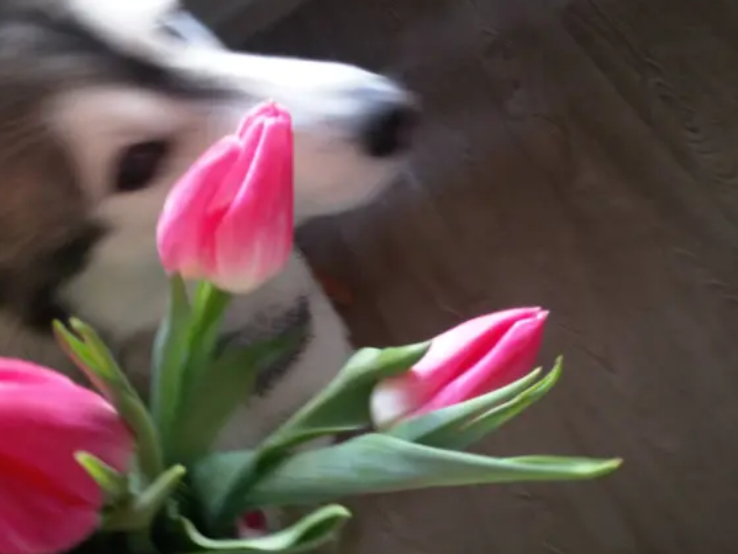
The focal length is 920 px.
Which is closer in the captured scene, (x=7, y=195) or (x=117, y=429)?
(x=117, y=429)

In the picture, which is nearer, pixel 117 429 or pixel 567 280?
pixel 117 429

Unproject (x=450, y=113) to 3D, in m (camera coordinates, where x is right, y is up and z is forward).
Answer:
(0.13, 0.26, 1.45)

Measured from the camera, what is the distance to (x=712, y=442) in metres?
1.20

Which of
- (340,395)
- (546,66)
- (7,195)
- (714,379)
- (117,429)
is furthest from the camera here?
(546,66)

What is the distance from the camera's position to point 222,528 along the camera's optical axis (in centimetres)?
43

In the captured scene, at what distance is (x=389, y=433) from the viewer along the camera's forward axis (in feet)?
1.31

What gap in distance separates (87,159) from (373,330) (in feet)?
2.16

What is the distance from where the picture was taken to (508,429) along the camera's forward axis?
1201mm

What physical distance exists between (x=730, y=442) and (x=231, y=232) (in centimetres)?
102

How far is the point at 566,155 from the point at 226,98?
2.60ft

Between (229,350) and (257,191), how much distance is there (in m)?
0.15

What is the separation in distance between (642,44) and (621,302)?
45 cm

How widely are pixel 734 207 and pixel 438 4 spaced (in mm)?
583

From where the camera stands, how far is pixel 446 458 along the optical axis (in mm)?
367

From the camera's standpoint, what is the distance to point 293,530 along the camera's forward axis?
369mm

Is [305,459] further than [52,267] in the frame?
No

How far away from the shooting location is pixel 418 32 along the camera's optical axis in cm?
152

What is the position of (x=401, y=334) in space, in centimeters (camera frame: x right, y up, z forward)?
(5, -8, 129)

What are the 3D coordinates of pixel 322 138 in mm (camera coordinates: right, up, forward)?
(-38, 111, 737)

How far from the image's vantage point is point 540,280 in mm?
1308

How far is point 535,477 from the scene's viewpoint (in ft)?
1.21

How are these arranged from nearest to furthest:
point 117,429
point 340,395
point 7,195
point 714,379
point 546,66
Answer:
point 117,429 → point 340,395 → point 7,195 → point 714,379 → point 546,66
